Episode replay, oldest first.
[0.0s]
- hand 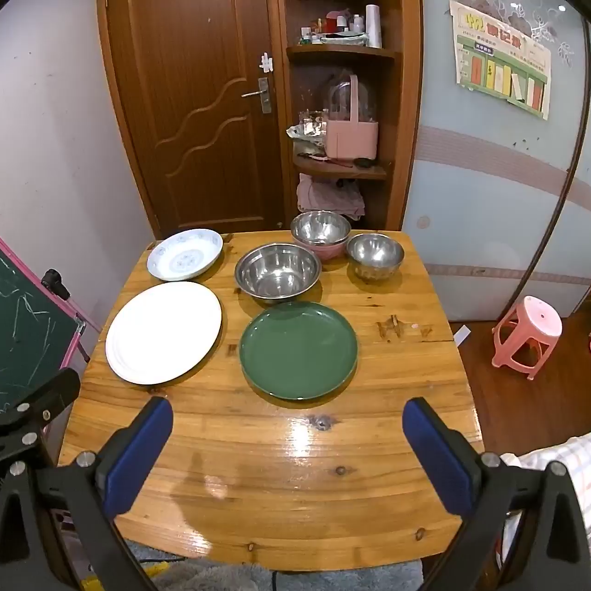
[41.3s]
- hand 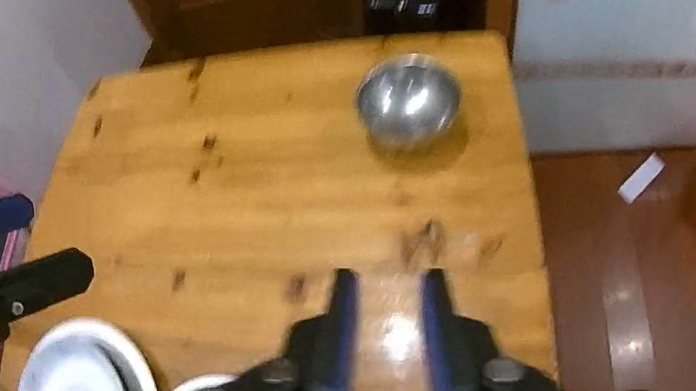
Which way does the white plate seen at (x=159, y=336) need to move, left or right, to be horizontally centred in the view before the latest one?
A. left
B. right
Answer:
B
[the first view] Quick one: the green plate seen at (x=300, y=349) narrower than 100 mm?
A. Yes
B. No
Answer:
B
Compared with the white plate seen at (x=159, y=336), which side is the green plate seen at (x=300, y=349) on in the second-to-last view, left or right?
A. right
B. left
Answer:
A
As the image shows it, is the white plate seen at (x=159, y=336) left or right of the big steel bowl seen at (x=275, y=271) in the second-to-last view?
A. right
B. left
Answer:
B
